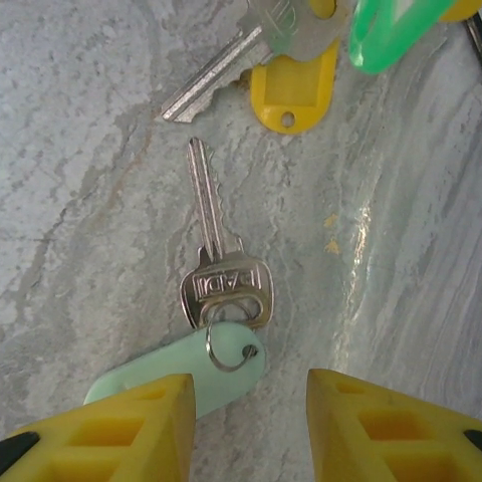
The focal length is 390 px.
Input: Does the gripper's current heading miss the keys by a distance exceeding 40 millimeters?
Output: no
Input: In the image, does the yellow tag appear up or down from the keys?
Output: up
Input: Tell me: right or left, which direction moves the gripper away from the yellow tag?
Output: left
